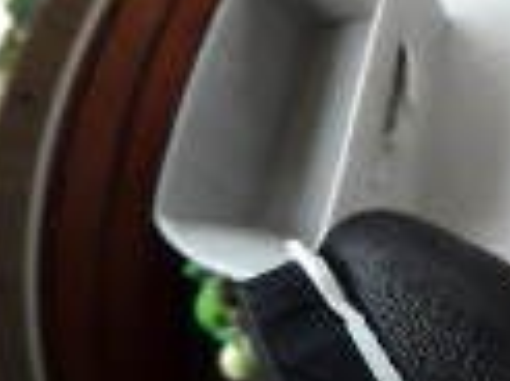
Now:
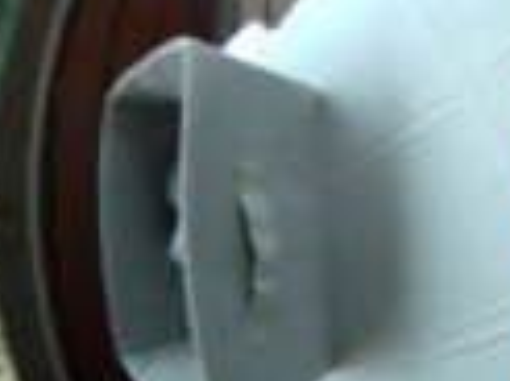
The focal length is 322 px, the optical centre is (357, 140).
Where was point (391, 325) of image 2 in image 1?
[493, 201]
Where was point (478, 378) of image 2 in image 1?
out of view
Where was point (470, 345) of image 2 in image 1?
out of view
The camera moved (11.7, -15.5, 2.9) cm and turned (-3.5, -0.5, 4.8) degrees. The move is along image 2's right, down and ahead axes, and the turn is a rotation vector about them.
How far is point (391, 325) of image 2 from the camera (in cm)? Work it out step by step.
Match in image 1: (493, 201)
Lens distortion: too large to triangulate
Depth by eye ≈ 29.6 cm
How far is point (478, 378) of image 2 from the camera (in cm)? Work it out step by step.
Match in image 1: out of view, so can't triangulate
Depth by eye ≈ 24.9 cm
